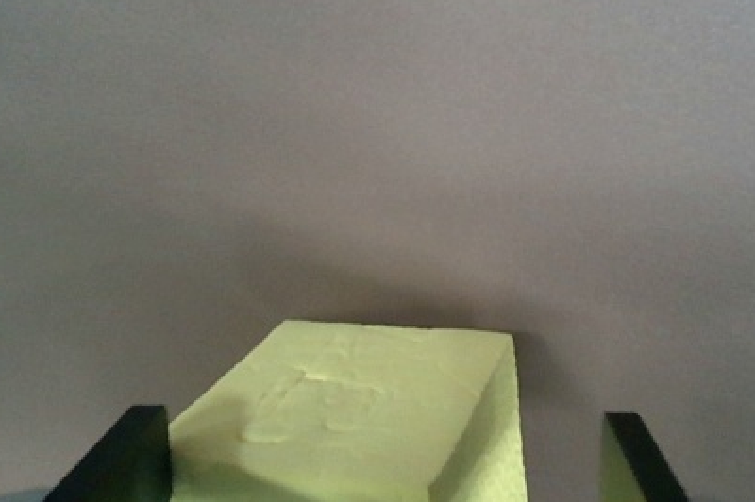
The lateral shift required before the jaws line up with the yellow cube at pixel (363, 467) is 0.3 centimetres left.
